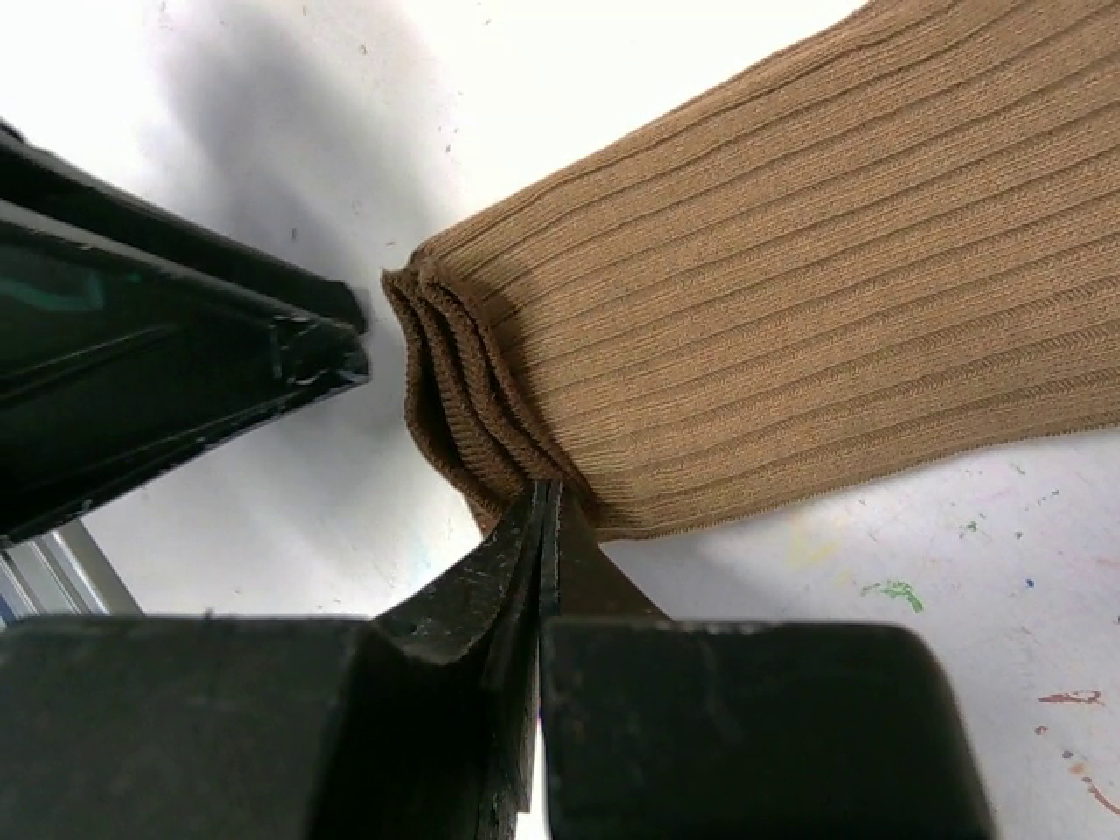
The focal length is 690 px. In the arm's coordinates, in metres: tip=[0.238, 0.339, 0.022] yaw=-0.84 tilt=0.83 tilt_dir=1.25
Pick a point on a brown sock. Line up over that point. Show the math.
Brown sock: at (830, 279)
Going straight down, the gripper lands at: (567, 493)
Gap right in the picture ≈ 0.053 m
Gap up in the picture ≈ 0.048 m
Picture right, in the arm's axes = (cos(yaw), sin(yaw)) = (cos(-0.84), sin(-0.84)) = (0.667, -0.745)
Picture up, in the arm's axes = (-sin(yaw), cos(yaw)) = (0.745, 0.667)
Move = gap right × picture right + gap up × picture up = 0.053 × (0.667, -0.745) + 0.048 × (0.745, 0.667) = (0.071, -0.007) m
New position = tip + move = (0.238, 0.339) + (0.071, -0.007) = (0.309, 0.332) m
Distance to move = √(0.071² + (-0.007)²) = 0.071 m
Lined up before moving (within 0.02 m)? 0.071 ≥ 0.02, so no
